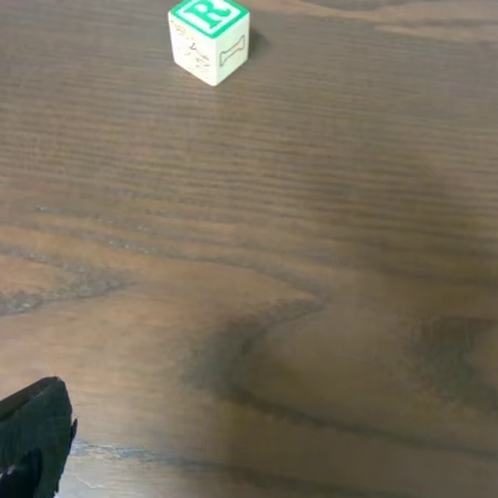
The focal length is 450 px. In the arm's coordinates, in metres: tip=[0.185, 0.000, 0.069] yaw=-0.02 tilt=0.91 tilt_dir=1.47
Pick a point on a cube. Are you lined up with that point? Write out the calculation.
Cube: pixel (205, 56)
Going straight down, the gripper lands at: (260, 441)
Gap right in the picture ≈ -0.035 m
Gap up in the picture ≈ 0.175 m
Picture right, in the arm's axes = (cos(yaw), sin(yaw)) = (cos(-0.02), sin(-0.02)) = (1.000, -0.020)
Picture up, in the arm's axes = (-sin(yaw), cos(yaw)) = (0.020, 1.000)
Move = gap right * picture right + gap up * picture up = -0.035 * (1.000, -0.020) + 0.175 * (0.020, 1.000) = (-0.032, 0.176) m
New position = tip + move = (0.185, 0.000) + (-0.032, 0.176) = (0.153, 0.176) m
Length of the move = sqrt((-0.032)^2 + 0.176^2) = 0.179 m
Lined up (within 0.02 m)? 0.179 >= 0.02, so no
